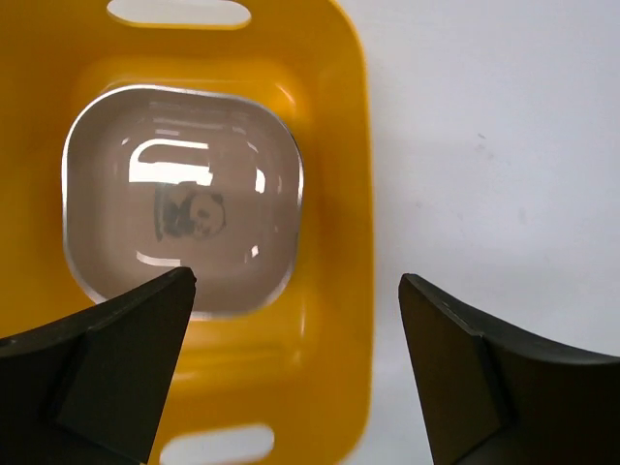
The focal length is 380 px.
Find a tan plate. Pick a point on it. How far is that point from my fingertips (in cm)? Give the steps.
Where the fingertips would meet: pixel (294, 278), depth ≈ 14.9 cm
Tan plate: pixel (179, 176), depth ≈ 27.4 cm
Forward = object depth - fingertip depth = 27.4 - 14.9 = 12.5 cm
Right of the fingertips ≈ -8.8 cm
Down from the fingertips ≈ -5.9 cm
Total distance = √(forward² + right² + down²) = √(12.5² + (-8.8)² + (-5.9)²) = 16.4 cm
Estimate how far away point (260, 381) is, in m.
0.346
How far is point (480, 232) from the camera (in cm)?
37.3
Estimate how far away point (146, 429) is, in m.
0.110
